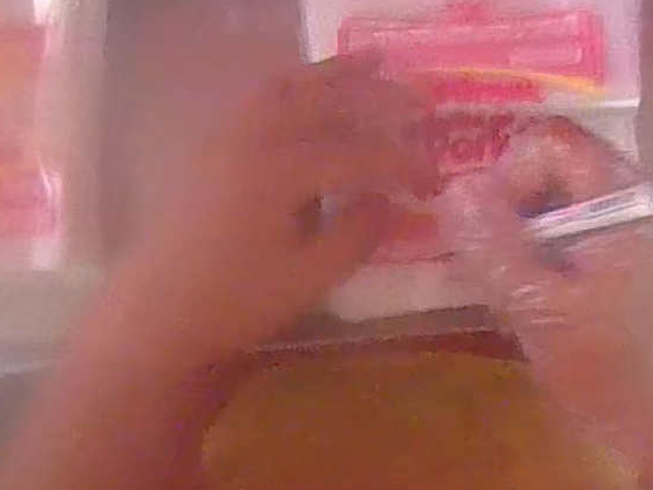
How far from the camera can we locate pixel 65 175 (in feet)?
1.158

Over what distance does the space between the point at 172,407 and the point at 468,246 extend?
0.224 m

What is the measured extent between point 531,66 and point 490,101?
0.027m

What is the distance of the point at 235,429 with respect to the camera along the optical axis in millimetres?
426

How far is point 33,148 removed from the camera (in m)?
0.361

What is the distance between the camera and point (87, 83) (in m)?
0.360

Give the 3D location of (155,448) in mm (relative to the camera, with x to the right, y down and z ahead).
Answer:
(-100, 119, 416)

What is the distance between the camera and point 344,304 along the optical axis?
357 millimetres

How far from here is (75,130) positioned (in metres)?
0.359

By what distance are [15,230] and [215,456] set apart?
0.570 ft

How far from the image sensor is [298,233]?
360mm

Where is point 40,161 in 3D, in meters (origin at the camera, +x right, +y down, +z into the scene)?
(-0.145, -0.044, 0.357)

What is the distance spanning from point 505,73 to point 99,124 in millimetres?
209

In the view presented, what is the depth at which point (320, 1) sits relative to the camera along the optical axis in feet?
1.187

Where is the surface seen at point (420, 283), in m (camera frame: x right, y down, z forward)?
(0.048, 0.018, 0.346)

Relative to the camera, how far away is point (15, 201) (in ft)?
1.191
